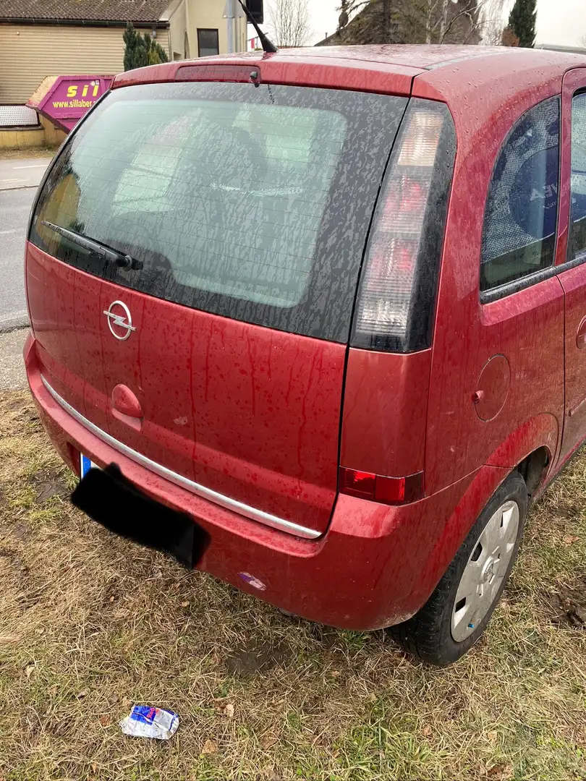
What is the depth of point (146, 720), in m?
1.861
